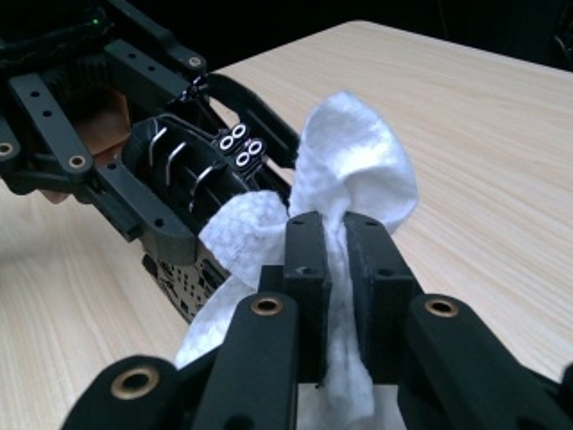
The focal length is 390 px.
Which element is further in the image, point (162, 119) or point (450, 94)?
point (450, 94)

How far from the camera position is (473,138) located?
347 millimetres

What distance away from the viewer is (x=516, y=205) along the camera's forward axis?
28.1 centimetres

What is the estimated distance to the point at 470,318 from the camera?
0.207 ft

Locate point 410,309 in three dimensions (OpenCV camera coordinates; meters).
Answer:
(0.022, 0.016, 0.067)

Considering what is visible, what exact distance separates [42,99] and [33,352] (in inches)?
6.54

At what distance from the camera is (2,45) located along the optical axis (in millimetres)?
143

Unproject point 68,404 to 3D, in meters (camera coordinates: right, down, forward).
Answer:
(-0.116, 0.101, 0.208)

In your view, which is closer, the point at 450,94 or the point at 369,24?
the point at 450,94

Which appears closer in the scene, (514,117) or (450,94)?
(514,117)

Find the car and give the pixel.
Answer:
(188, 169)

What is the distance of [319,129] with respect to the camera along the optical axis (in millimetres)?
132

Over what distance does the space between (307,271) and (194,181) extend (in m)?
0.07

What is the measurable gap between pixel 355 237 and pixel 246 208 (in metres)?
0.03

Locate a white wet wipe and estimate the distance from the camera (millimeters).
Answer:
[351,162], 128 millimeters

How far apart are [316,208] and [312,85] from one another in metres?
0.38

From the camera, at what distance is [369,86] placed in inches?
17.44

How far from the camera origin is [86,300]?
25.9cm

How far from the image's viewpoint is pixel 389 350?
0.250 feet
